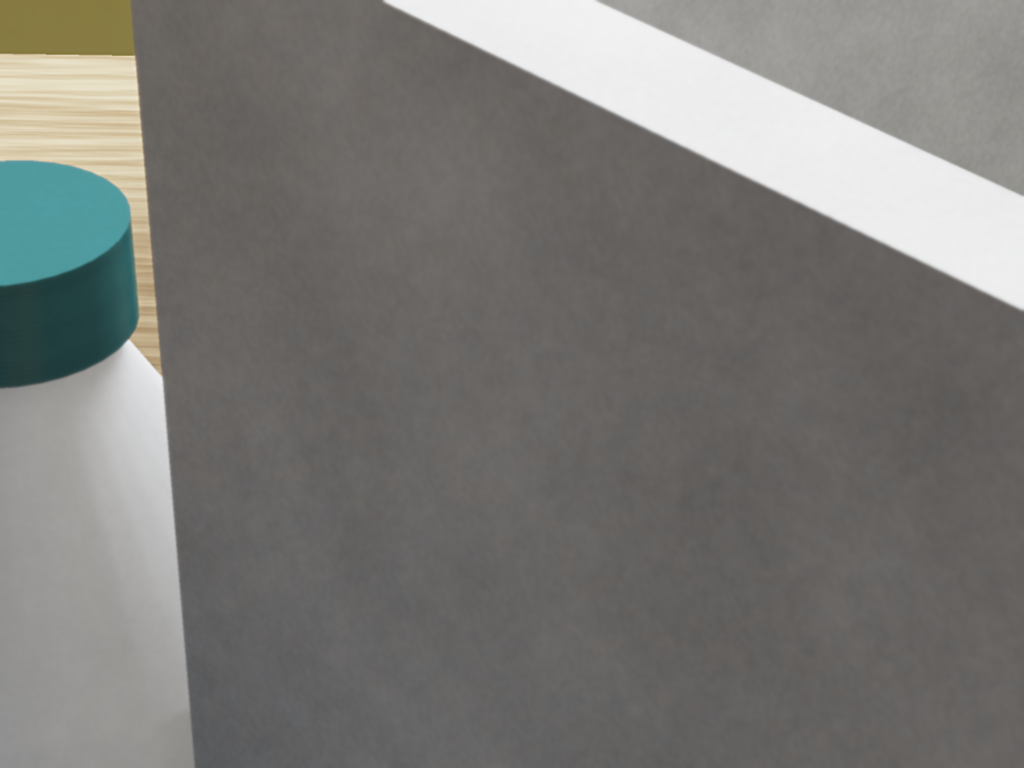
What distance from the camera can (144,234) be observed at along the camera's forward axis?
2.546 feet

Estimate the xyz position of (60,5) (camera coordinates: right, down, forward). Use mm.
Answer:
(-230, -193, 1976)

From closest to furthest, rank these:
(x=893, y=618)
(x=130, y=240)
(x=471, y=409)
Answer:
1. (x=893, y=618)
2. (x=471, y=409)
3. (x=130, y=240)

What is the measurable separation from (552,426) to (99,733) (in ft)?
0.332

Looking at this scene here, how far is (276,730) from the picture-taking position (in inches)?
16.39

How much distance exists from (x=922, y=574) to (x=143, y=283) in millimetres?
451

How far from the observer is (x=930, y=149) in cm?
45.8

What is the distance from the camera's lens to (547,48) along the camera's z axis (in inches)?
13.48

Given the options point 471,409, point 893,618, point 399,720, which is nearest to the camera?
point 893,618

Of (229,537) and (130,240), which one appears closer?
(229,537)

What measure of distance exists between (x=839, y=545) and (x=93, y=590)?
13.1 cm

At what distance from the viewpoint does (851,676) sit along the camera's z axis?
0.335 meters

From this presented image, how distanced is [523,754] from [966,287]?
93 millimetres

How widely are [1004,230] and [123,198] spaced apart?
154 millimetres

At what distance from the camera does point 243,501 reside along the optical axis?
404 mm

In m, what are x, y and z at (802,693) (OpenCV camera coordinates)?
(0.026, 0.027, 0.341)

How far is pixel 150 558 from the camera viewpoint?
0.440m

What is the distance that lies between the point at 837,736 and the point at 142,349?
411 millimetres

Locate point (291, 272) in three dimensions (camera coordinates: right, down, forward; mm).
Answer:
(-22, -11, 381)

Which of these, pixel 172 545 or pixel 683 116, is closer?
pixel 683 116

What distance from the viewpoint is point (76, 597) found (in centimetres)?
43.6

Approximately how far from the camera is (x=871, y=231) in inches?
12.29

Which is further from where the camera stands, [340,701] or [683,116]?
[340,701]
